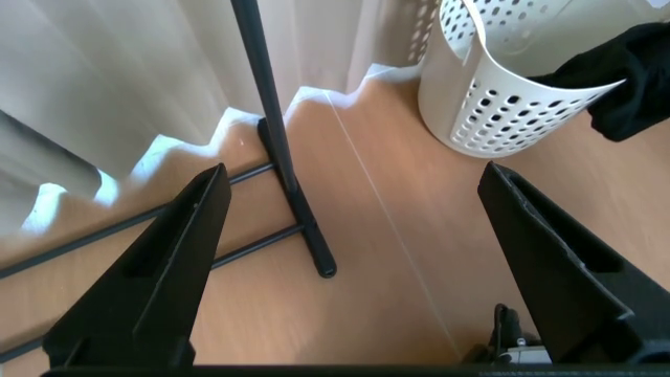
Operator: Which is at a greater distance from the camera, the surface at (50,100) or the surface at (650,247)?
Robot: The surface at (650,247) is farther.
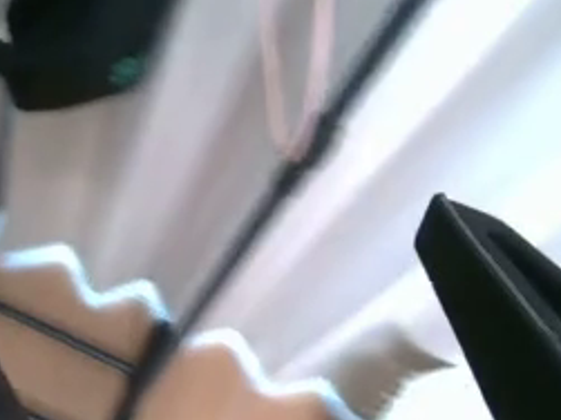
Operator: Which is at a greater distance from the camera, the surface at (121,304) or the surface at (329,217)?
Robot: The surface at (121,304) is farther.
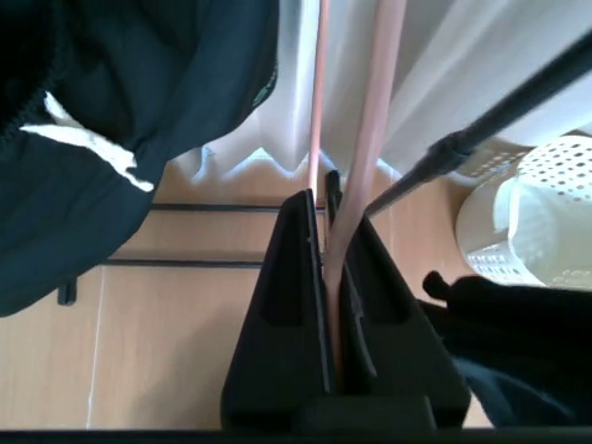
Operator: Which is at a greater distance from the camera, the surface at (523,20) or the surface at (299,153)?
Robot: The surface at (299,153) is farther.
